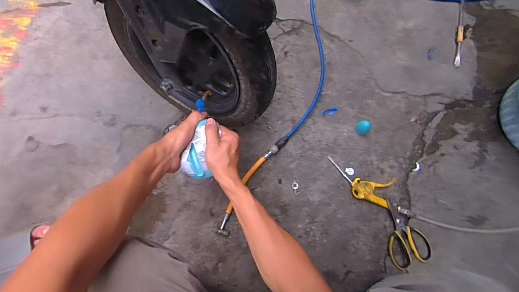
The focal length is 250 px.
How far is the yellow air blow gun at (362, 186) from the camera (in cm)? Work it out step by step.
Edge pixels: (327, 157), (396, 180)
Physical size across the view ≈ 20.6 cm
Size in the image = √((396 − 327)² + (180 − 157)²) = 73 px
Distance from the camera = focal length × physical size / size in the image = 250 × 20.6 / 73 = 70.5 cm
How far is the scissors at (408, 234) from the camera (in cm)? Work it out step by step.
Edge pixels: (386, 201), (411, 264)
Physical size across the view ≈ 18.5 cm
Size in the image = √((411 − 386)² + (264 − 201)²) = 68 px
Distance from the camera = focal length × physical size / size in the image = 250 × 18.5 / 68 = 68.0 cm
